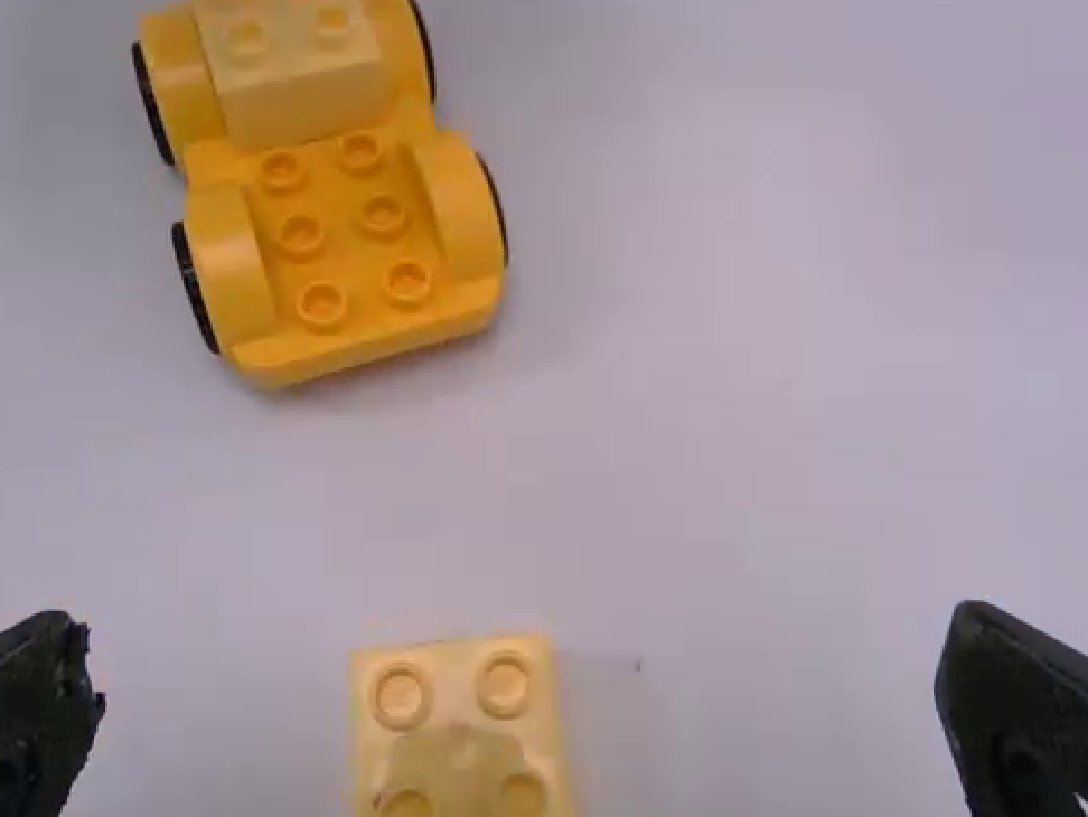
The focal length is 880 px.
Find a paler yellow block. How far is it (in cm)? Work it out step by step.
Pixel: (457, 753)
Endpoints: (354, 754), (562, 748)
Apparent span = √((562 − 354)² + (754 − 748)²) = 208 px
Actual span ≈ 3.1 cm
Depth = focal length × actual span / apparent span = 880 × 3.1 / 208 = 13.1 cm
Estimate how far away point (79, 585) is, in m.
0.157
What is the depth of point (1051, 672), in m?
0.075
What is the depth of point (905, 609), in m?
0.167
